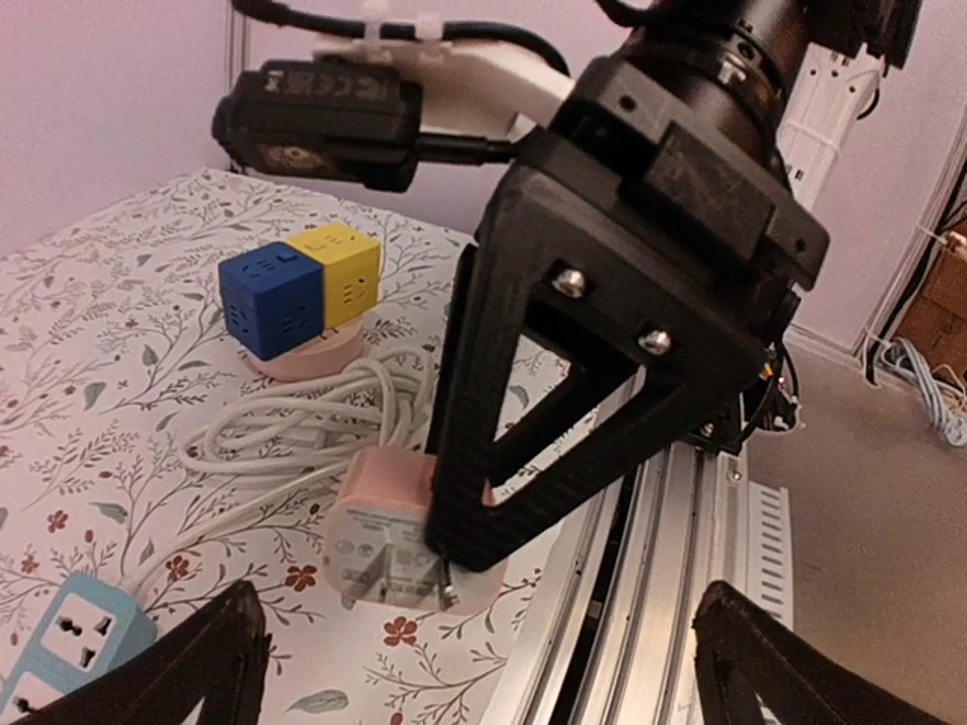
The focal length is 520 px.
If the camera were rotated 180 degrees about its viewing axis, would the blue socket block seen at x=269, y=283 appear to the right of the gripper? Answer in JSON.
=> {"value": "yes"}
Would the pink plug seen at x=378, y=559 take up more of the picture if it were relocated to the blue socket block seen at x=269, y=283's position? Answer in JSON.
=> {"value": "no"}
To focus on the blue socket block seen at x=269, y=283 instead of the pink plug, should a photographer set the lens farther or nearer? Answer in JSON.
=> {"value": "farther"}
